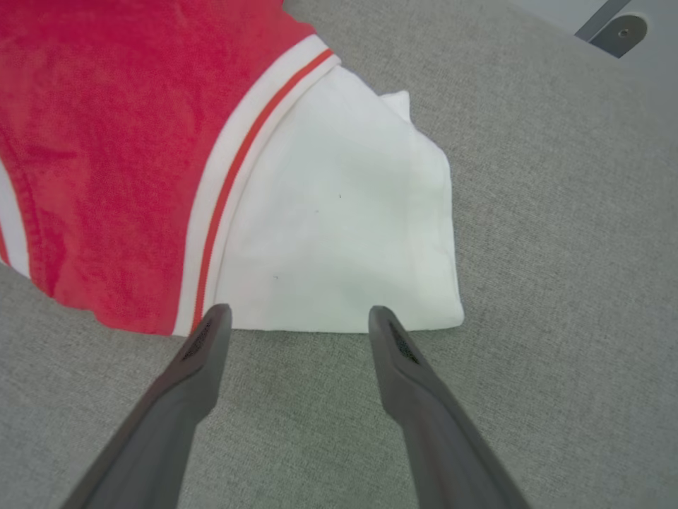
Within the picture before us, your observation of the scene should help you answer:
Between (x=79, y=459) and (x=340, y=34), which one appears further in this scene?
(x=340, y=34)

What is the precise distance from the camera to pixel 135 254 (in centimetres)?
12.7

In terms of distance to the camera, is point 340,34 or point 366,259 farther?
point 340,34

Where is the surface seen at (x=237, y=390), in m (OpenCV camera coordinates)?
(-0.045, 0.060, 0.150)

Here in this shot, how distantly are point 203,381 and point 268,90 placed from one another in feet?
0.390

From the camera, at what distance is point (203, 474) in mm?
143

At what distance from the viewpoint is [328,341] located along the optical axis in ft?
0.532

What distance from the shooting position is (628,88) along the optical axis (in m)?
0.257

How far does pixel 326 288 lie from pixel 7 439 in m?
0.154

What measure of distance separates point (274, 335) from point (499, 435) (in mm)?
117

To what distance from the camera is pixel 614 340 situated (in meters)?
0.200

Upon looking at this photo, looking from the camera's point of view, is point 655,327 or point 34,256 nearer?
point 34,256

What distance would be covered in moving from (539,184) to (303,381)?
170mm

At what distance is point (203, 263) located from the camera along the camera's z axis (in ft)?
0.447

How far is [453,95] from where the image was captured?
212mm

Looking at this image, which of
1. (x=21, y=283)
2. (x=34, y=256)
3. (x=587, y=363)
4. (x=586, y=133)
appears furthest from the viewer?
(x=586, y=133)

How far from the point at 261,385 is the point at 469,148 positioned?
0.548 feet

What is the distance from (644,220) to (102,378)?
1.007 feet

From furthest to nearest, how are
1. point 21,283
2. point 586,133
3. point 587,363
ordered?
point 586,133 → point 587,363 → point 21,283

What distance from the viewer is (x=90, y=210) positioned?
119 mm

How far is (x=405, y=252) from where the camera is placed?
0.166 meters

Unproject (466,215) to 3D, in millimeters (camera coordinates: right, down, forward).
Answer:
(66, -20, 192)

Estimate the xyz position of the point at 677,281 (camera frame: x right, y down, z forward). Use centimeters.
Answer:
(19.8, 1.6, 22.2)
